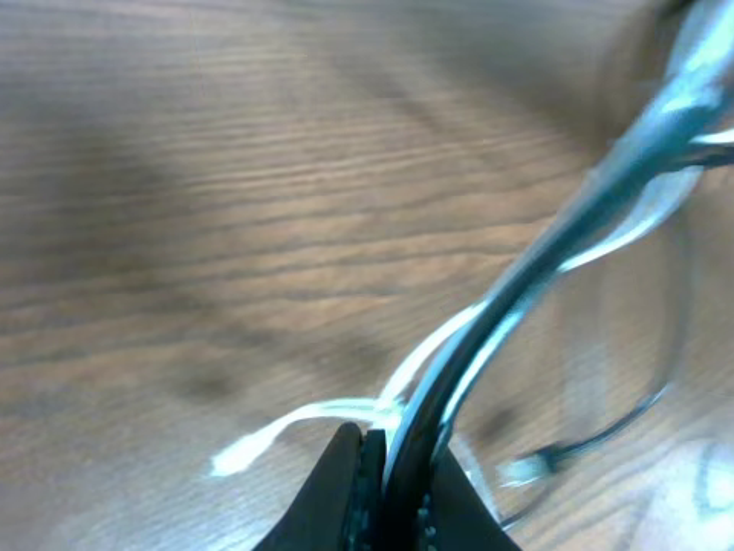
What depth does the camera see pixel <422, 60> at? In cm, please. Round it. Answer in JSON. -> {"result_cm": 35}
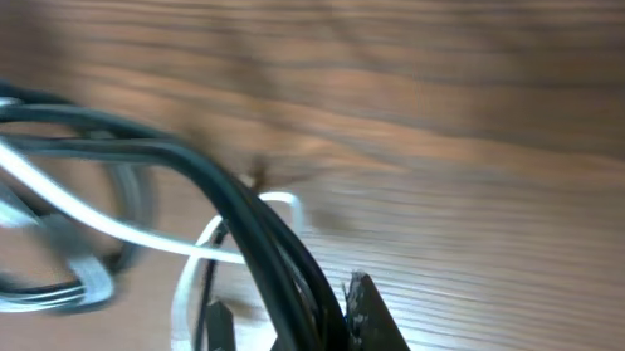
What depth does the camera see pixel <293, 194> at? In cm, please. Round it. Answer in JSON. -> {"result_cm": 22}
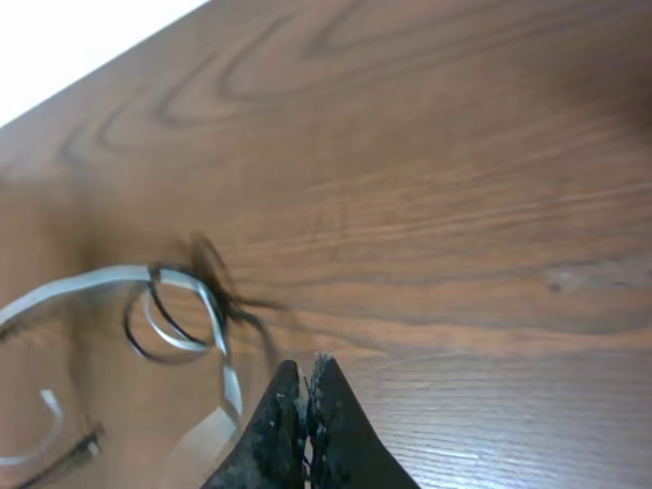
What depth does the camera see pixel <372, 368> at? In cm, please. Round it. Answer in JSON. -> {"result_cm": 30}
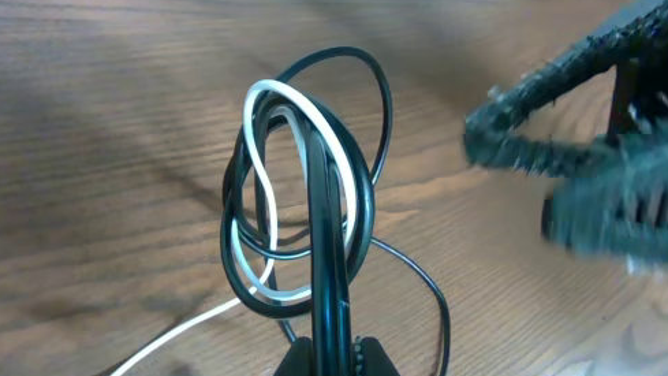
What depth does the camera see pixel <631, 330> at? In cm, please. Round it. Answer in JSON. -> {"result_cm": 42}
